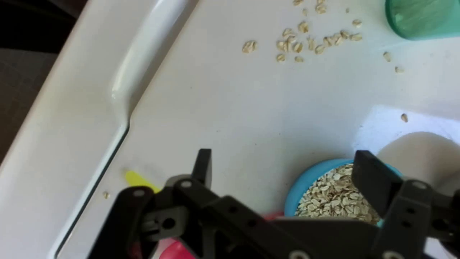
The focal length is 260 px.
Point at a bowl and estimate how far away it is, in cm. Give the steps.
Location: (299, 189)
Edges: (284, 206), (337, 159)
Apparent size = sqrt((337 - 284)^2 + (206 - 159)^2) = 71 px
Actual size ≈ 6.4 cm
Distance from the camera = focal length * actual size / apparent size = 260 * 6.4 / 71 = 23.4 cm
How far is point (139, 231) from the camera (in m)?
0.088
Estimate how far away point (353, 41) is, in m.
0.241
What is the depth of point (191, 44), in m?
0.238
